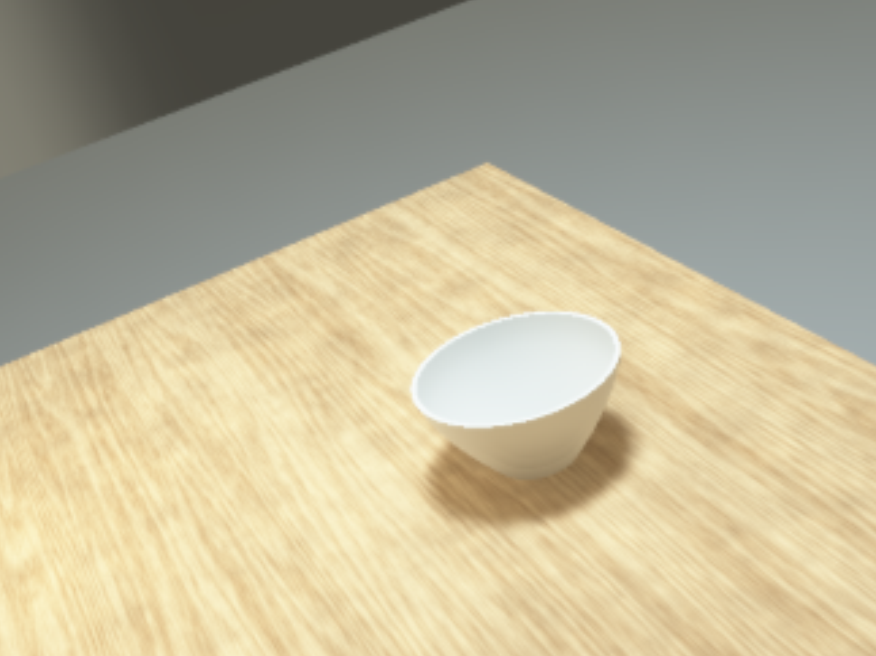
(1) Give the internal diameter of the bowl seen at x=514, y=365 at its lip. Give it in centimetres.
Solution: 16.5
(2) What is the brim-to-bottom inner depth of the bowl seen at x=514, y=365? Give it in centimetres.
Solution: 8.7
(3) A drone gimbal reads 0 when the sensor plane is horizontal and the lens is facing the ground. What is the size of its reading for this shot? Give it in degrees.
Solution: 63
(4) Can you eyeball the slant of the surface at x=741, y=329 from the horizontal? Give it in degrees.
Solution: 0
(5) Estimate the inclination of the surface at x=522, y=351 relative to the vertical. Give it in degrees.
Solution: 27
